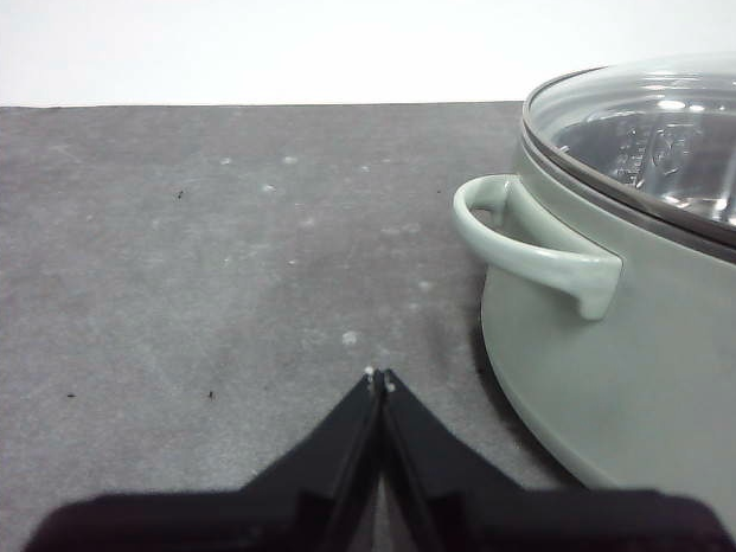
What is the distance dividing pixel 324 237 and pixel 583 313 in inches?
10.79

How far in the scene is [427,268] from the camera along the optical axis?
390 millimetres

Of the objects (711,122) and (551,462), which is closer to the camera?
(551,462)

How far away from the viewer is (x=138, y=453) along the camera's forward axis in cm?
25.8

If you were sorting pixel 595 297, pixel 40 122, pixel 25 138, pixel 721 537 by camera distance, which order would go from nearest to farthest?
pixel 721 537, pixel 595 297, pixel 25 138, pixel 40 122

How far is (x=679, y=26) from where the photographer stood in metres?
0.716

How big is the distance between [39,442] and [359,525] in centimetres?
23.1

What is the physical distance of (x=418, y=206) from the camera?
475 millimetres

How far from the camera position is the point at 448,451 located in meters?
0.089

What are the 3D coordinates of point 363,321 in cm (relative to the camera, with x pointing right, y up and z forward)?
(-0.3, -2.9, 34.1)

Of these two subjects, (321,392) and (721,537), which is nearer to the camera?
(721,537)

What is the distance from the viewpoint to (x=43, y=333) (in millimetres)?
331

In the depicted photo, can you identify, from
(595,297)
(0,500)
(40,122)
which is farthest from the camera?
(40,122)

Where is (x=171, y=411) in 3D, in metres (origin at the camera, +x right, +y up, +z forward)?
(-0.101, -0.070, 0.280)

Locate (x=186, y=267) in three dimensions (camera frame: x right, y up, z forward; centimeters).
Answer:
(-13.1, 0.6, 39.3)

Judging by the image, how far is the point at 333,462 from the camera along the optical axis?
3.41 inches

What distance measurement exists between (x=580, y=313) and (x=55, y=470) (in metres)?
0.239

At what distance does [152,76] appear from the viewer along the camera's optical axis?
70.4cm

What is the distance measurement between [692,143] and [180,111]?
59.1cm

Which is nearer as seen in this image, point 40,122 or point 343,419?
point 343,419

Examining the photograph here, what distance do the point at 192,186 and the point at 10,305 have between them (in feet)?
0.649

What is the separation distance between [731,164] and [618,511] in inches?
13.10

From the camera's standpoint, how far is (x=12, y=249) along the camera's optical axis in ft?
1.359
